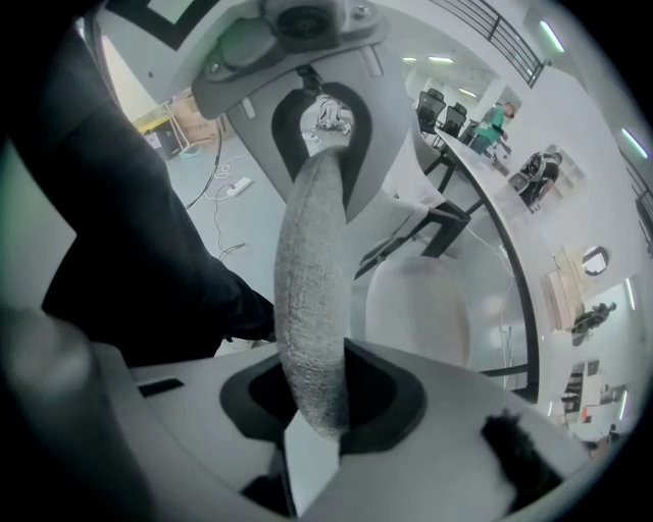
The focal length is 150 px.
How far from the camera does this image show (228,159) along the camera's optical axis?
1.250m

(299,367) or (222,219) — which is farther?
(222,219)

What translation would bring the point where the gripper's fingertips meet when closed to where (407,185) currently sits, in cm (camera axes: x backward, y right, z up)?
(-38.2, 29.4, 33.7)

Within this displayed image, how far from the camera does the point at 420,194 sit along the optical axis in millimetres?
432

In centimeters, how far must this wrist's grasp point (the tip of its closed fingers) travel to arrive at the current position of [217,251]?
104.8

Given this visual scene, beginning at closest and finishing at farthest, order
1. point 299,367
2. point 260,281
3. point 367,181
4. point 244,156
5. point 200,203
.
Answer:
point 299,367, point 367,181, point 260,281, point 200,203, point 244,156

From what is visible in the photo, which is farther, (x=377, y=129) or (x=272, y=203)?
(x=272, y=203)

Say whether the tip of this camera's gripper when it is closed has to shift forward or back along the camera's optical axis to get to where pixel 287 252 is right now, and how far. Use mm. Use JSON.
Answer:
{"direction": "back", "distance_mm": 32}

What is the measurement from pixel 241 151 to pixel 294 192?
6.408ft

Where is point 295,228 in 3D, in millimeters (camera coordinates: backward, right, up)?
(-79, -18, 18)

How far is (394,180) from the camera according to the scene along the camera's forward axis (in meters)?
0.564

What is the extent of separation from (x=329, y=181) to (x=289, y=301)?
80mm

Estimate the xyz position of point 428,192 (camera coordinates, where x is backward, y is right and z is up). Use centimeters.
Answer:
(-40.5, 30.9, 22.1)

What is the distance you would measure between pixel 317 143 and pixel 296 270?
211.5cm

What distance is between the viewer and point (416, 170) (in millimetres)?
406

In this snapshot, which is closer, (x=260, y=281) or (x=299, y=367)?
(x=299, y=367)

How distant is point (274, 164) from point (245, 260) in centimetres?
92.5

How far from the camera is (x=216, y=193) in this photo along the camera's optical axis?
1.037 metres

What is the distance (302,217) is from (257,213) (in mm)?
1107

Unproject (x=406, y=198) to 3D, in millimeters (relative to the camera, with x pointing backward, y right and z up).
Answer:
(-523, 296, 246)

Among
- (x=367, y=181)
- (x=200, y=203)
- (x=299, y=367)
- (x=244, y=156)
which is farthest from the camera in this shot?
(x=244, y=156)

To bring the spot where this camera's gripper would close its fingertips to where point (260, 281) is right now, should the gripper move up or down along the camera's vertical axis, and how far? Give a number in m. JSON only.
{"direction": "down", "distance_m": 0.060}

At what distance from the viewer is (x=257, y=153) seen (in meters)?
0.078

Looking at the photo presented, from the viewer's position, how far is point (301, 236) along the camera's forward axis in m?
0.078

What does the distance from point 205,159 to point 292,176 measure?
2.082 metres

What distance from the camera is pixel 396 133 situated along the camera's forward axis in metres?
0.065

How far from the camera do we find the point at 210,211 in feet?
3.163
